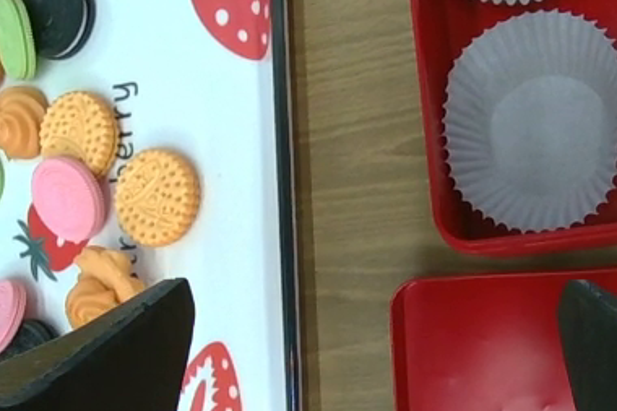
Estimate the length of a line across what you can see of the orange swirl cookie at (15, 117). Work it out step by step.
Real size ≈ 3.9 cm
Opposite edges: (9, 158), (21, 87)
Size in pixels = sqrt((21 - 9)^2 + (158 - 87)^2) = 72 px
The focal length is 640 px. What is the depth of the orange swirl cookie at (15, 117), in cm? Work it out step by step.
Depth = focal length * real size / size in pixels = 640 * 3.9 / 72 = 34.7 cm
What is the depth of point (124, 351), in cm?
11.1
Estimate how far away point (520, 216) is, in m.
0.236
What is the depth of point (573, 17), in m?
0.226
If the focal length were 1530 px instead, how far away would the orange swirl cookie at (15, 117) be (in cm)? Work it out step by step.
Depth = focal length * real size / size in pixels = 1530 * 3.9 / 72 = 82.9 cm
